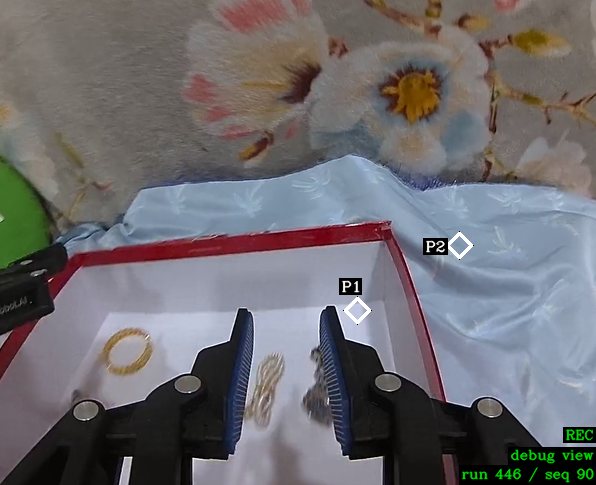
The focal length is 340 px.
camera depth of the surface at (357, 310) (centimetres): 31.6
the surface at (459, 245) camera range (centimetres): 30.6
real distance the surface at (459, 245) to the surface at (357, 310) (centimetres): 11.9
